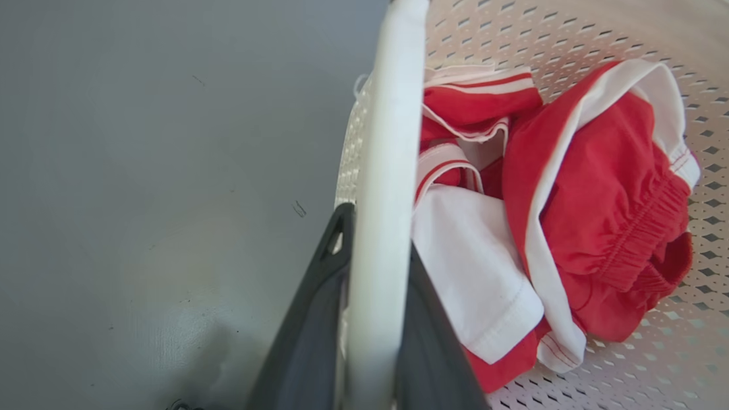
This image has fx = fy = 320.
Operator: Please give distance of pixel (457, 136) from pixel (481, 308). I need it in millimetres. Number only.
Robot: 99
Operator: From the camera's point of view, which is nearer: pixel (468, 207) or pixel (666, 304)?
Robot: pixel (468, 207)
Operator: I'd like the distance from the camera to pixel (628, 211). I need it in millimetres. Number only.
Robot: 161
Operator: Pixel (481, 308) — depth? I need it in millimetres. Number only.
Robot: 168
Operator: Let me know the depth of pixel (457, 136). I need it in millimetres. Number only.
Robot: 194
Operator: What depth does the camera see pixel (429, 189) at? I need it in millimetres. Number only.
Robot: 171
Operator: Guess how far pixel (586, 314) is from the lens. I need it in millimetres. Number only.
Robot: 205
